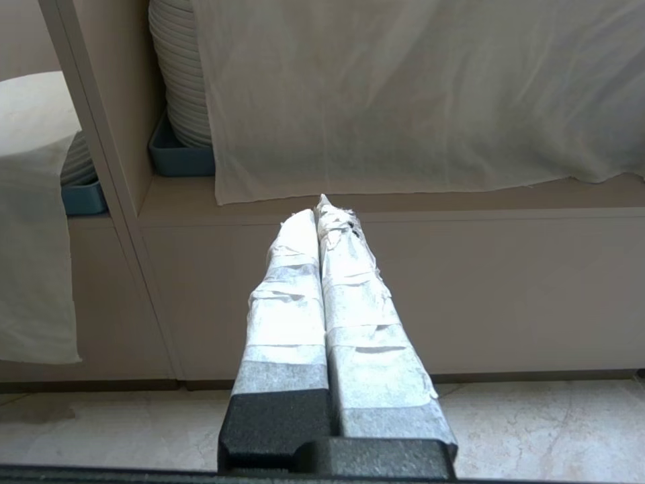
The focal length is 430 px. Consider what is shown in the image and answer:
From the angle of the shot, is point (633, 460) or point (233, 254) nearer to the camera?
point (233, 254)

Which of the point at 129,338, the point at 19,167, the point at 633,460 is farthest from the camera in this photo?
the point at 633,460

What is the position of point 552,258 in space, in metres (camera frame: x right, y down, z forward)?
(0.295, 0.022, 0.584)

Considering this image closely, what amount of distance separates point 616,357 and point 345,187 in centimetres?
56.4

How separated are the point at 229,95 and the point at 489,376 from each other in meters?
0.621

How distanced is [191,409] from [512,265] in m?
0.556

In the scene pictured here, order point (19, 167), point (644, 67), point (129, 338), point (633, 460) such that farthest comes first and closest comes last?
point (633, 460), point (129, 338), point (644, 67), point (19, 167)

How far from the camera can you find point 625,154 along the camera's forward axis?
1.893ft

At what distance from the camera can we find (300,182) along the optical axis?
0.534 m

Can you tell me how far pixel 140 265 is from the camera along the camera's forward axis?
0.533 meters

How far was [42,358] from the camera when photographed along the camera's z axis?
1.843 feet

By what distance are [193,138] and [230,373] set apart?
1.282ft

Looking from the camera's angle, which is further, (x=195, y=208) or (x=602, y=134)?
(x=602, y=134)

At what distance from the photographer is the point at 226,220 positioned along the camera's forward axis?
502 millimetres

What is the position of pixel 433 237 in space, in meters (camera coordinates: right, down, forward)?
(0.133, -0.005, 0.541)

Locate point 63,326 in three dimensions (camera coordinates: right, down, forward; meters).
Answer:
(-0.349, 0.114, 0.545)

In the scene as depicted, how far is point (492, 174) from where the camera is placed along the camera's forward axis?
0.553m

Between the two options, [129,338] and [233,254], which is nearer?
[233,254]

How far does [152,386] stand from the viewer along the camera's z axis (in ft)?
2.370

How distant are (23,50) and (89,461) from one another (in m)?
0.693

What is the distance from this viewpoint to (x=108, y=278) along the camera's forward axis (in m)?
0.545

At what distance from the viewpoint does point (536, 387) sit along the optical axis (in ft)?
2.548

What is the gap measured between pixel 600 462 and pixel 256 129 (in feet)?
2.354
